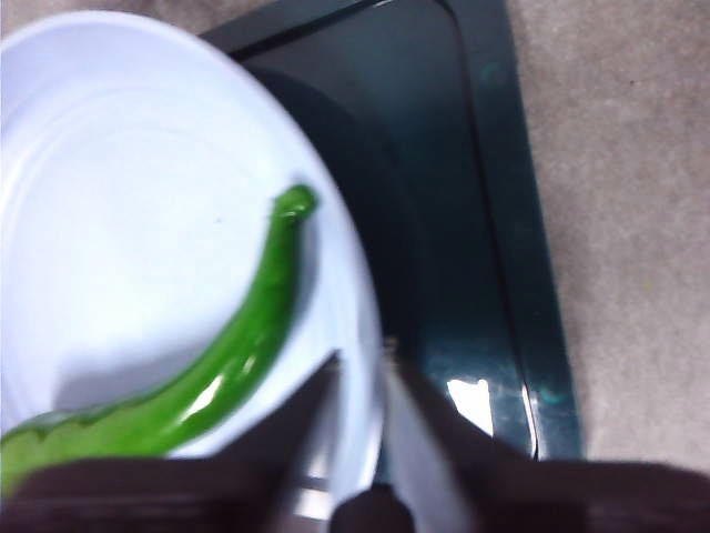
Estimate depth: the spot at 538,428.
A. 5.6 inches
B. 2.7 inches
A.
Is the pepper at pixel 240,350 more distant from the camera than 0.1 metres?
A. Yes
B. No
A.
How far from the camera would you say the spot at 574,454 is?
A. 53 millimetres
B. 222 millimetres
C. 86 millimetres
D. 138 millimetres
D.
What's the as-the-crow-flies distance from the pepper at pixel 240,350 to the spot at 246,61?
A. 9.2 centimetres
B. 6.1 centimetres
A.
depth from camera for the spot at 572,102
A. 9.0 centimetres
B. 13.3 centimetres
B.
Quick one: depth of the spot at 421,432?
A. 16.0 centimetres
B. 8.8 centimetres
B.
